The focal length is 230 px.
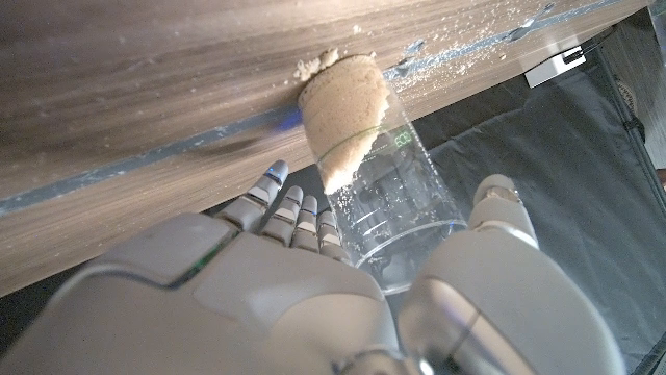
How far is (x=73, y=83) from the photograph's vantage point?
0.248 ft

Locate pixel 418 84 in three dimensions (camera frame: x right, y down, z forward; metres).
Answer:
(0.095, -0.119, 0.269)

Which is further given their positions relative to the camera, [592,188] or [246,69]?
[592,188]

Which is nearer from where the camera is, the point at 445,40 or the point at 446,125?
the point at 445,40

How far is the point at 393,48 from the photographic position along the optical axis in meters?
0.156

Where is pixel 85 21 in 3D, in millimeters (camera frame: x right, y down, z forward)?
(-67, -43, 61)

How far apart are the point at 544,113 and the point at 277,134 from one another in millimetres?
837

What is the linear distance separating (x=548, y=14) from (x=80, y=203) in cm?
44.6

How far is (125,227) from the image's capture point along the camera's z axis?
263 mm

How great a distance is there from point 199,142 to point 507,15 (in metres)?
0.261

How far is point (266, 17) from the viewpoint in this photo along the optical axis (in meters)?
0.086

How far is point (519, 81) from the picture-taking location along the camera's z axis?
2.208 feet

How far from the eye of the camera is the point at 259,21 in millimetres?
87

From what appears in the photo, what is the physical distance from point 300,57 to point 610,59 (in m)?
1.198

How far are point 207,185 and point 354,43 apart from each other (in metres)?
0.215

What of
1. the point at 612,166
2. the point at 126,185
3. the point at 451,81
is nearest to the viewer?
the point at 126,185

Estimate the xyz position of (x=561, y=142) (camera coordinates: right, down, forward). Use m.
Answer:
(0.665, -0.147, 0.686)

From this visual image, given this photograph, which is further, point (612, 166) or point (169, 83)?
point (612, 166)

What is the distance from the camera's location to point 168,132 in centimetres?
12.6

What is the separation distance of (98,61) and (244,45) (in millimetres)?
46

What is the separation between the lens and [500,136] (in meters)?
0.621

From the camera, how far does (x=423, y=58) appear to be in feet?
0.655

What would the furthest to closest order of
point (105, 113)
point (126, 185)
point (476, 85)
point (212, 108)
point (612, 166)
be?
point (612, 166)
point (476, 85)
point (126, 185)
point (212, 108)
point (105, 113)
